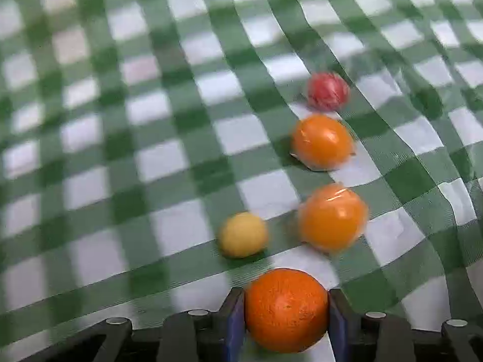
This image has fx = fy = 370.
Prompt: 70 millimetres: is the pale yellow fruit wider than that? Return a boolean.
Response: false

Prompt: Measure the straight-line distance from the green-and-white checked plastic cloth at (110, 44) to the pale yellow fruit at (244, 235). A rough figure will do.
Response: 250 millimetres

Prompt: How far back from the lens is the pale yellow fruit? A rough figure will do.
Response: 215 millimetres

